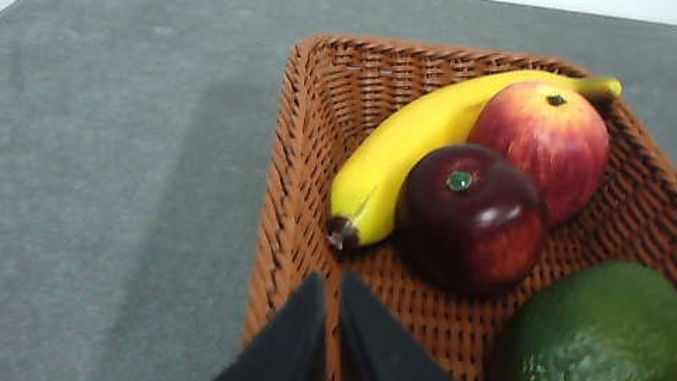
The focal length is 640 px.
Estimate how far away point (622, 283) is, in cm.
23.4
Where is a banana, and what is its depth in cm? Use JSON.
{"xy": [439, 118], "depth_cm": 34.8}
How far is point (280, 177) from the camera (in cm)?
26.9
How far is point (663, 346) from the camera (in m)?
0.217
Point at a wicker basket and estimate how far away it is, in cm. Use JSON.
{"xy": [646, 217], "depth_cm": 30.7}
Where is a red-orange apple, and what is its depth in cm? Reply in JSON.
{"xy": [542, 125], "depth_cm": 31.3}
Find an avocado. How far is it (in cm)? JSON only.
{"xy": [596, 354], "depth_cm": 21.3}
